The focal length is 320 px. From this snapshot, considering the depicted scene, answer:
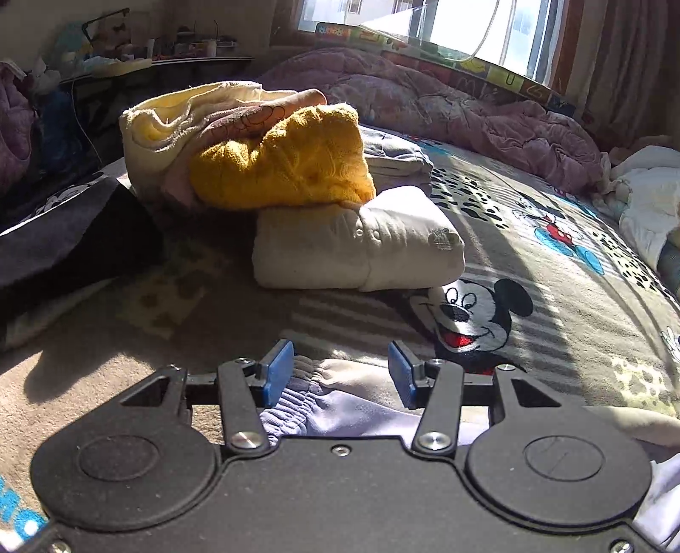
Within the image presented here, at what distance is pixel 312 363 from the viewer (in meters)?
0.224

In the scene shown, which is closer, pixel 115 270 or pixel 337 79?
pixel 115 270

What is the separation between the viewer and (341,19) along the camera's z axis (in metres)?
1.172

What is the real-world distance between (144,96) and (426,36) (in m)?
1.291

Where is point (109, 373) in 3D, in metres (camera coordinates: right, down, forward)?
(-0.167, 0.072, 0.175)

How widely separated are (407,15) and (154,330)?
162.9 centimetres

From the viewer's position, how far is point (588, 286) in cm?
40.6

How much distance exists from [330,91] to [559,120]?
1033 mm

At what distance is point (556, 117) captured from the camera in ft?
3.518

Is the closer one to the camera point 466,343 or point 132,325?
point 132,325

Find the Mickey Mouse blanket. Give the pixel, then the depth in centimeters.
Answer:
[553, 306], 33.9 centimeters

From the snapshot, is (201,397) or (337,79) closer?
(201,397)

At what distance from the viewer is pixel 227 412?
0.229 feet

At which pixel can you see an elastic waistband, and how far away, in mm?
[296,403], 193 mm

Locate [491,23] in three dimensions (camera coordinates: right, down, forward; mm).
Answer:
(685, -1134, 975)

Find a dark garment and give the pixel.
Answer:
[64, 246]

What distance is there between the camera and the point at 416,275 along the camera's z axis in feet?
0.944

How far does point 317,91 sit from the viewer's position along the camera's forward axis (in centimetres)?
30.9

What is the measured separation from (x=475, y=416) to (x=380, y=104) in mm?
1143

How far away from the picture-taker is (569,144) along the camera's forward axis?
3.341 feet
